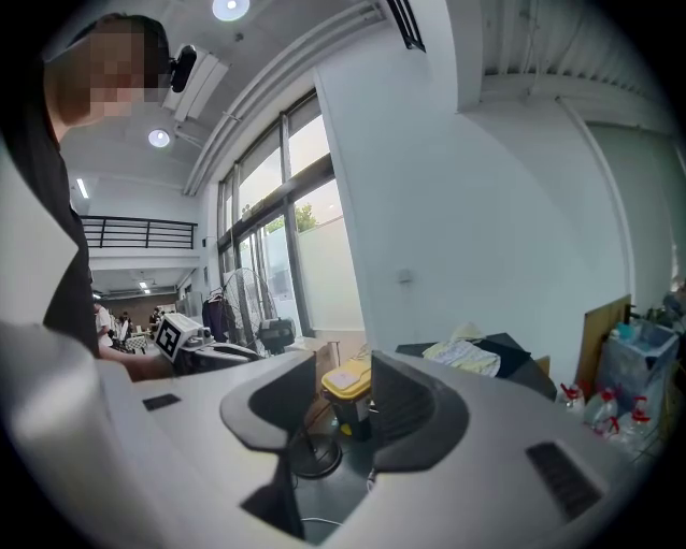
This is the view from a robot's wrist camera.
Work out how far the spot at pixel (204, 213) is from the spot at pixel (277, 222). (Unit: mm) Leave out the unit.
2880

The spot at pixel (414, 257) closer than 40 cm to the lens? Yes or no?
No

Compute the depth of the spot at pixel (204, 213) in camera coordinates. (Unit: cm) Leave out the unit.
322.5

